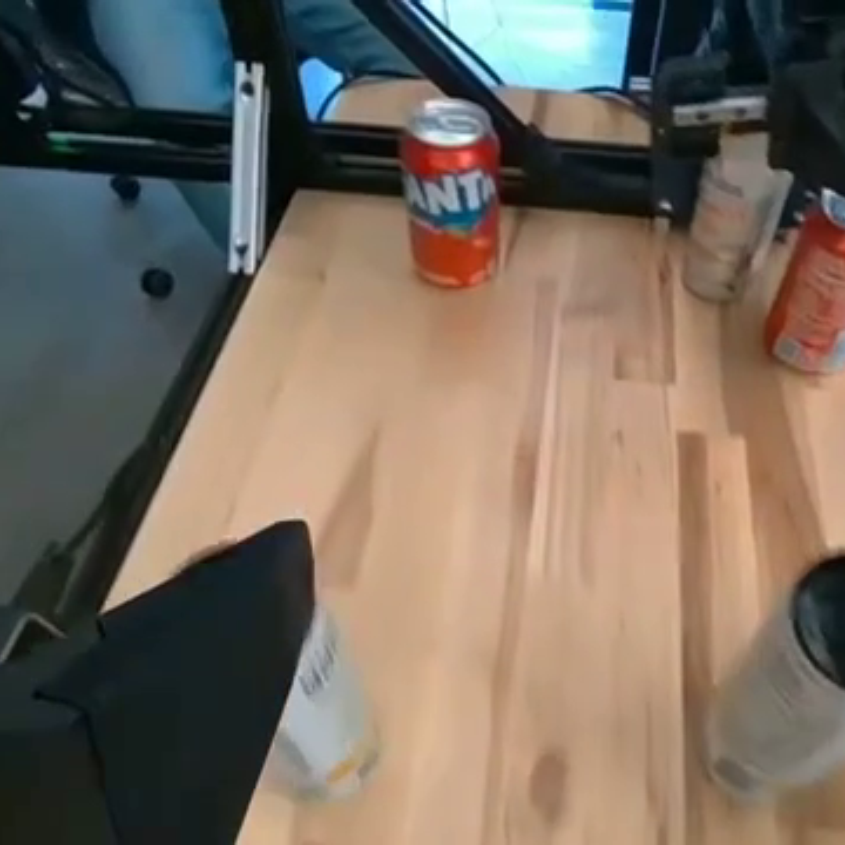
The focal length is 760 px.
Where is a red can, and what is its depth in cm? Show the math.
Location: (449, 144)
Endpoints: (450, 99), (450, 285)
Span in the image = 285 − 99 = 186 px
Physical span ≈ 12.7 cm
Depth = focal length × physical span / span in the image = 760 × 12.7 / 186 = 51.9 cm
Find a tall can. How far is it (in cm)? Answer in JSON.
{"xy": [808, 702], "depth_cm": 26.2}
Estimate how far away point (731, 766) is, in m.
0.348
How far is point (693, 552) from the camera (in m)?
0.447
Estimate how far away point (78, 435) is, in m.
1.528
